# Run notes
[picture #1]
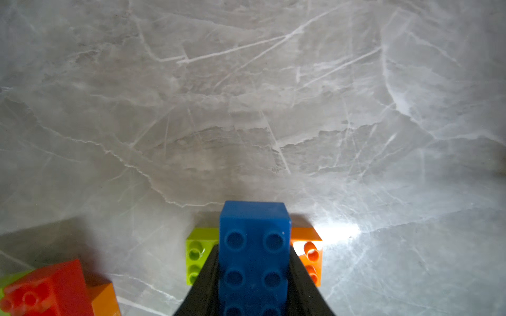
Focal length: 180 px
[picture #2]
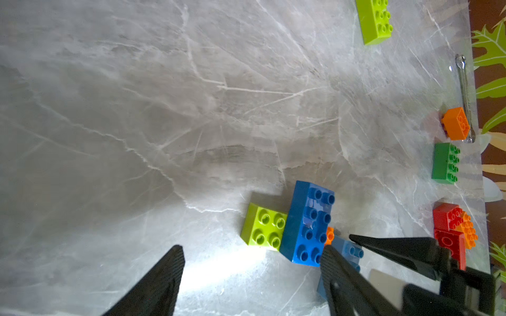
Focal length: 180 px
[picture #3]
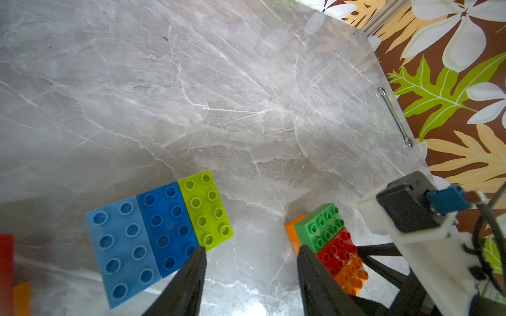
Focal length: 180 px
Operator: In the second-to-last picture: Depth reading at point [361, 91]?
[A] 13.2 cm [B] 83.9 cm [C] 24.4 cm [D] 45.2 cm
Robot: C
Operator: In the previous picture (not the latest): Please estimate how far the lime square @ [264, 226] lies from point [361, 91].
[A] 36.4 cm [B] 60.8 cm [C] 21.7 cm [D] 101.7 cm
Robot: C
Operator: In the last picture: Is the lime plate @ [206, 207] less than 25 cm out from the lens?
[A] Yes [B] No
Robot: A
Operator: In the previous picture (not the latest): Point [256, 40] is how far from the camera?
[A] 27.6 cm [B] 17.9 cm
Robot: B
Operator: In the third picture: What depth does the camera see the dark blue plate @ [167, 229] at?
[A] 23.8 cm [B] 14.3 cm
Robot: B
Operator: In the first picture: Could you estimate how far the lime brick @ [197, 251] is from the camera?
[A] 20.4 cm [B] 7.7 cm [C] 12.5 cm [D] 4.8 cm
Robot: C
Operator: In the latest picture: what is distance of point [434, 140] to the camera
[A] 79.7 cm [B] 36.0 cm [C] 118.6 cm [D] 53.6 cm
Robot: D
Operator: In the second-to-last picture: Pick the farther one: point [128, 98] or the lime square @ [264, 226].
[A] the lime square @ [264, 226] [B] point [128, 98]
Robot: A
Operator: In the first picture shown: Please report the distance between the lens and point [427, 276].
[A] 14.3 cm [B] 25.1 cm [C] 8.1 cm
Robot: A
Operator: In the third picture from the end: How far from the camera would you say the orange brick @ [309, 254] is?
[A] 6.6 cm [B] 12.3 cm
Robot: B
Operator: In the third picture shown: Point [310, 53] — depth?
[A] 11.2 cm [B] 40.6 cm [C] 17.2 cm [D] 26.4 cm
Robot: B
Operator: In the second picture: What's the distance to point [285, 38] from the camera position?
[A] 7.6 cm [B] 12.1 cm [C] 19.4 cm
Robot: C
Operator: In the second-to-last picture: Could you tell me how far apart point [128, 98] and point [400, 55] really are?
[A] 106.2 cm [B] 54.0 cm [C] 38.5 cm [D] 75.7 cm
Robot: C
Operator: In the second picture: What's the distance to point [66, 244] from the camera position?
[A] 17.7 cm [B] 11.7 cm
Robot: B
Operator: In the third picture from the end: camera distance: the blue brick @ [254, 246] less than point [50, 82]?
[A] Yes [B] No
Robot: A
